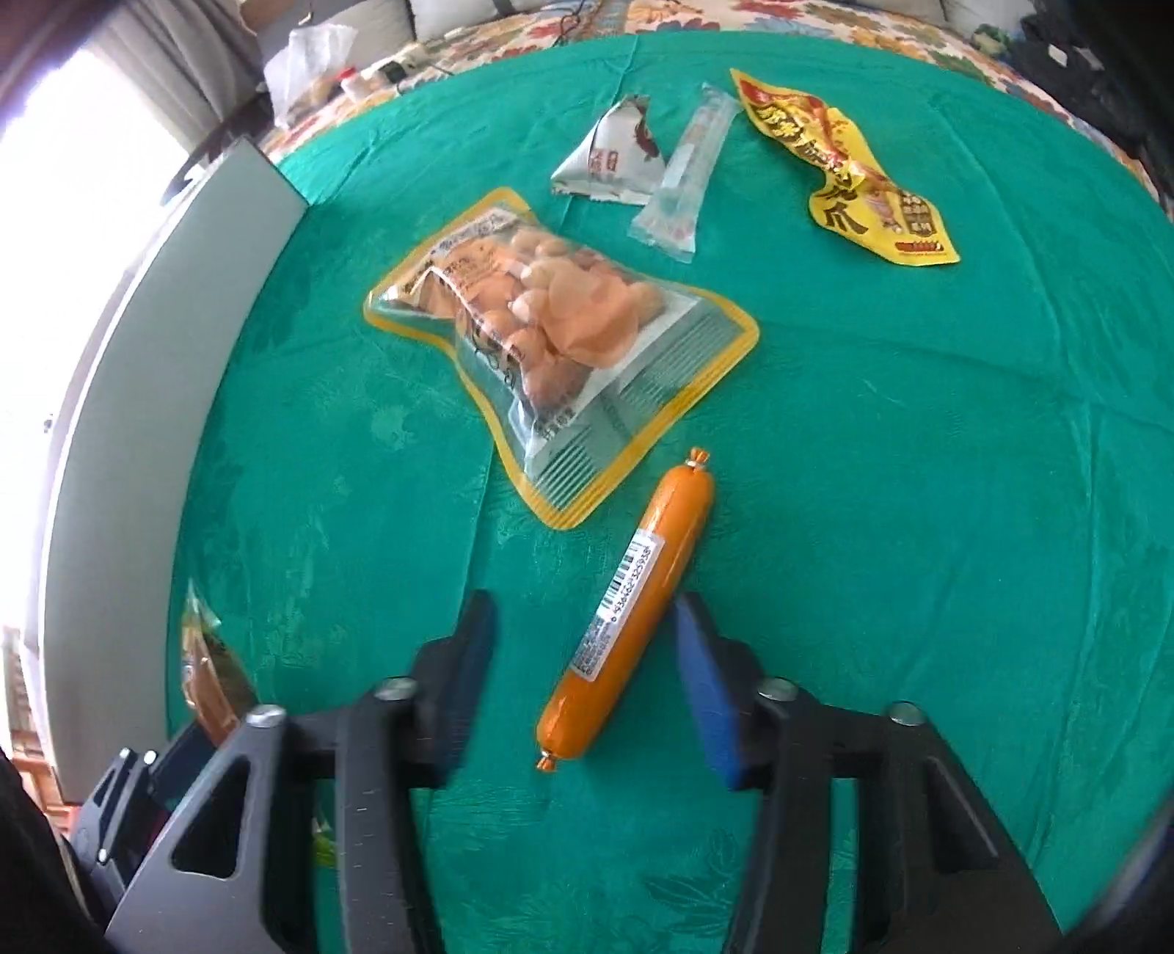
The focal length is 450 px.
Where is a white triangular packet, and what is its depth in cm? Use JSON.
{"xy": [610, 155], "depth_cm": 16.3}
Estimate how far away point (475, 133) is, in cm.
24.7
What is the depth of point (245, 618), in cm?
17.2
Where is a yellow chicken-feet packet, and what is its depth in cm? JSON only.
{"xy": [859, 169], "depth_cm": 13.6}
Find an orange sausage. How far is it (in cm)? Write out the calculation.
Pixel: (632, 610)
Edge pixels: (602, 600), (656, 627)
Apparent size = √((656 - 602)² + (627 - 600)²) = 60 px
Real size ≈ 1.6 cm
Distance = focal length × real size / apparent size = 450 × 1.6 / 60 = 12.0 cm
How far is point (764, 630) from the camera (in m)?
0.12
